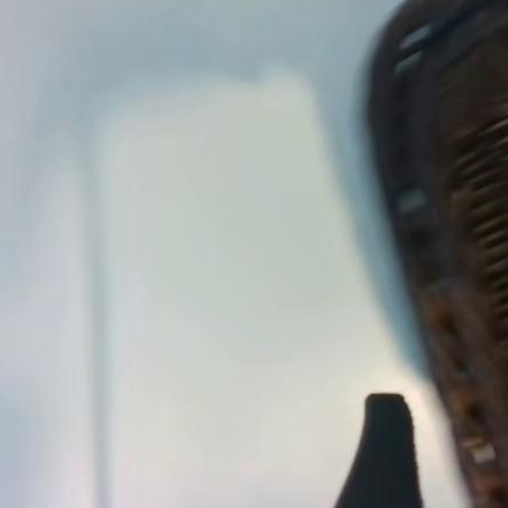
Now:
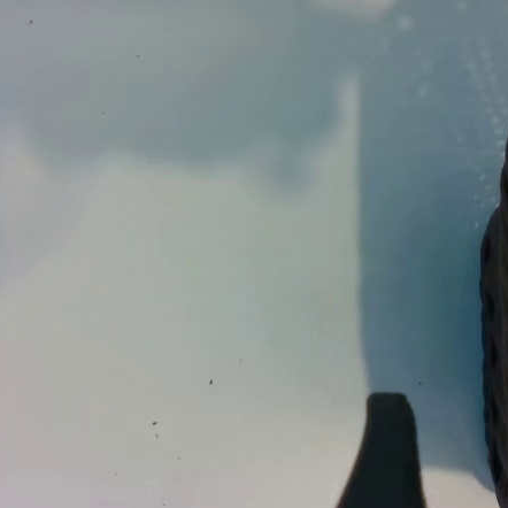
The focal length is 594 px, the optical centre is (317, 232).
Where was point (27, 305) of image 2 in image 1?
out of view
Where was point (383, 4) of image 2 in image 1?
out of view
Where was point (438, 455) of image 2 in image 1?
out of view
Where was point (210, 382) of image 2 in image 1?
out of view
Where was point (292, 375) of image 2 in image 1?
out of view
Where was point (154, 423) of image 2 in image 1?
out of view
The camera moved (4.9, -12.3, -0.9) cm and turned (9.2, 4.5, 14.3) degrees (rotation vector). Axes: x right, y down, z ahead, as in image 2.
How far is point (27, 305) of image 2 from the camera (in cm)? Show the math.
Match in image 1: out of view, so can't triangulate
Depth ≈ 16.2 cm
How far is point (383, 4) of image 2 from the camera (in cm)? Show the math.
Match in image 1: out of view, so can't triangulate
Depth ≈ 17.2 cm
